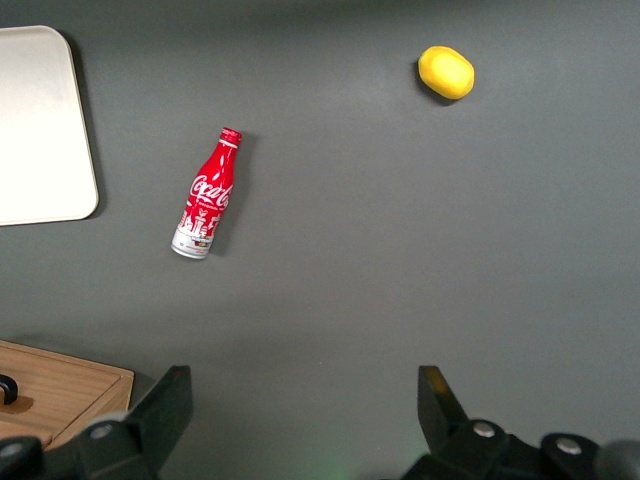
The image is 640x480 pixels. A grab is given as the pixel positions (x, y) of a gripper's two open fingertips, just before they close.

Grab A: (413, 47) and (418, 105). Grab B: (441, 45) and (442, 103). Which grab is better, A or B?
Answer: B

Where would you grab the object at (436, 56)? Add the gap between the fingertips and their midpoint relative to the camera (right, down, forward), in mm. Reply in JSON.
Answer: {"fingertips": [[429, 98], [459, 50]], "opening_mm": 76, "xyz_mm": [170, -236, 545]}

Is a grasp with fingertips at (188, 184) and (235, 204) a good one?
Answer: Yes

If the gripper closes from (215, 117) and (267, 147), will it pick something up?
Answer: No

